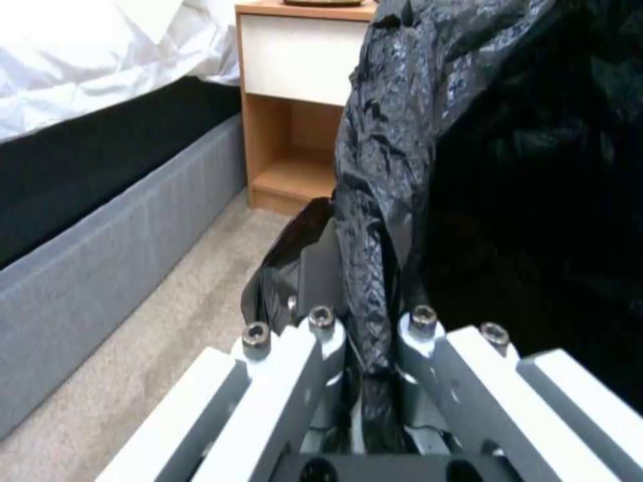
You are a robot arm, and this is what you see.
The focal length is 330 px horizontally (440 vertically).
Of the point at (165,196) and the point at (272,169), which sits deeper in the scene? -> point at (272,169)
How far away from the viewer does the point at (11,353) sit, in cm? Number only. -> 50.3
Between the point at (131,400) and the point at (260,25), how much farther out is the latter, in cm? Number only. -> 24.7
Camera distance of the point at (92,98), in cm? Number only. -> 54.9
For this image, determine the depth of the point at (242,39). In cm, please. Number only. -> 84.8
